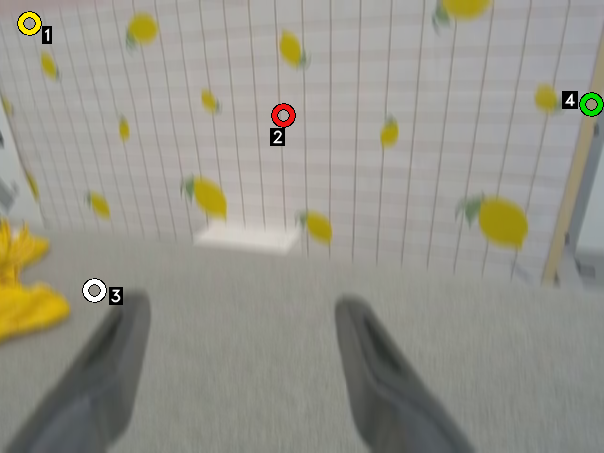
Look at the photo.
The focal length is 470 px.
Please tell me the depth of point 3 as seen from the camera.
Roughly 39.6 centimeters.
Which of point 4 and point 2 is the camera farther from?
Point 2.
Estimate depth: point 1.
Roughly 98.9 centimeters.
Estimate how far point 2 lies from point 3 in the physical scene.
Roughly 60.6 centimeters.
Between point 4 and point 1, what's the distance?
Roughly 108.3 centimeters.
